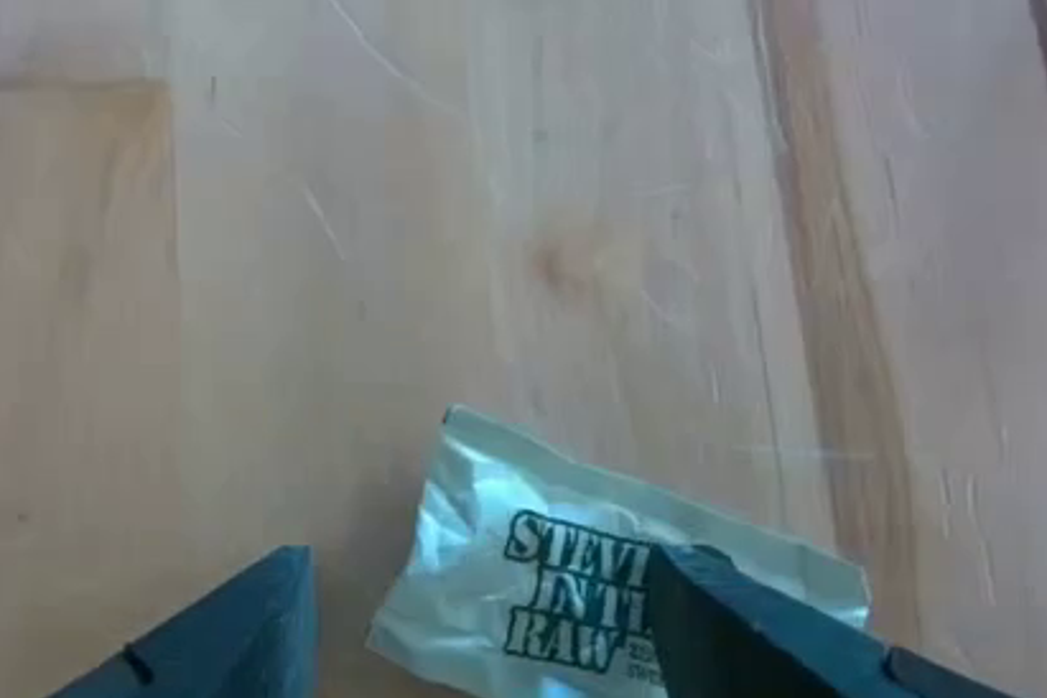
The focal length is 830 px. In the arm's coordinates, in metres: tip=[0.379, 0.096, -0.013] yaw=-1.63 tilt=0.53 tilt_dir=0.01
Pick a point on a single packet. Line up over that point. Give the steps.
Single packet: at (617, 615)
Going straight down, the gripper lands at: (503, 590)
Error right in the image ≈ 0.013 m
Error up in the image ≈ -0.003 m
Image right, in the arm's axes = (cos(yaw), sin(yaw)) = (cos(-1.63), sin(-1.63)) = (-0.059, -0.998)
Image up, in the arm's axes = (-sin(yaw), cos(yaw)) = (0.998, -0.059)
Move = error right * image right + error up * image up = 0.013 * (-0.059, -0.998) + (-0.003) * (0.998, -0.059) = (-0.004, -0.013) m
Goal = tip + move = (0.379, 0.096) + (-0.004, -0.013) = (0.375, 0.083) m
Length of the move = sqrt((-0.004)^2 + (-0.013)^2) = 0.014 m
Lined up before moving (within 0.02 m)? 0.014 < 0.02, so yes
